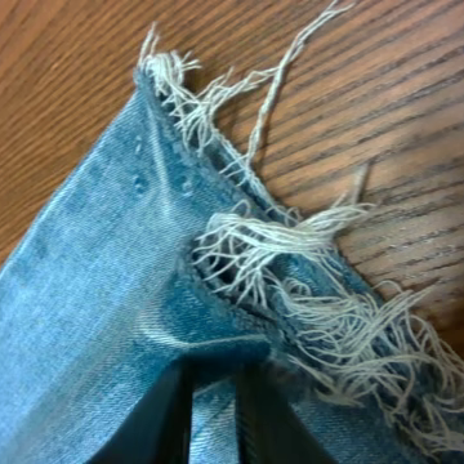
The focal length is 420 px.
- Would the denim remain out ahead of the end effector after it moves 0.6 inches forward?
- yes
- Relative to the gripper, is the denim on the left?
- yes
